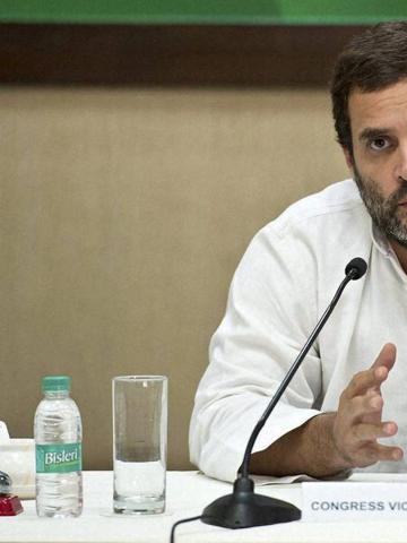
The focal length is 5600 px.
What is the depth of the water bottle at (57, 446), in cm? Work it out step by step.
Opposite edges: (58, 375), (57, 517)
Physical span parallel to the image plane ~ 15.9 cm
Span in pixels = sqrt((58 - 57)**2 + (517 - 375)**2) = 142 px
Distance = focal length * physical span / span in pixels = 5600 * 15.9 / 142 = 627.0 cm
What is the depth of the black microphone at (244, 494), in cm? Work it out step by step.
Opposite edges: (363, 258), (208, 525)
Physical span parallel to the image plane ~ 34.1 cm
Span in pixels = sqrt((363 - 208)**2 + (525 - 258)**2) = 309 px
Distance = focal length * physical span / span in pixels = 5600 * 34.1 / 309 = 618.0 cm
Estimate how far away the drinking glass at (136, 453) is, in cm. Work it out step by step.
Opposite edges: (140, 375), (140, 514)
Physical span parallel to the image plane ~ 15.5 cm
Span in pixels = 514 - 375 = 139 px
Distance = focal length * physical span / span in pixels = 5600 * 15.5 / 139 = 624.5 cm
